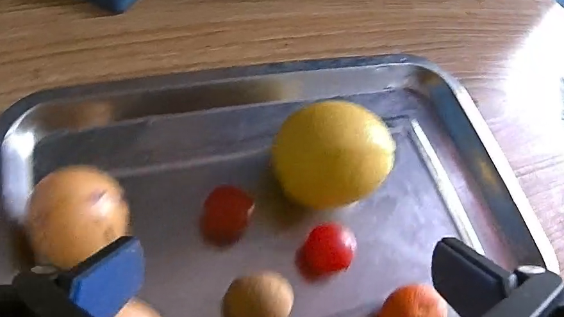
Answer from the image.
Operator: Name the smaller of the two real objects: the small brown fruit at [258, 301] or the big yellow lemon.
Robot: the small brown fruit
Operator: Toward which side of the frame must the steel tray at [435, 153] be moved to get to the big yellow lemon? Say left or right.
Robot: left
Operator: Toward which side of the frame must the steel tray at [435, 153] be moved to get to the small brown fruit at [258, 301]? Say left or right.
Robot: left
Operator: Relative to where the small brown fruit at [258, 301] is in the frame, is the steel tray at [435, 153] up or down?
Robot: up
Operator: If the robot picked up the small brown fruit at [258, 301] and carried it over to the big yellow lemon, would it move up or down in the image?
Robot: up
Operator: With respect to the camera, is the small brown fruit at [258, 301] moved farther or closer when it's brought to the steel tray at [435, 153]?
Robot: farther
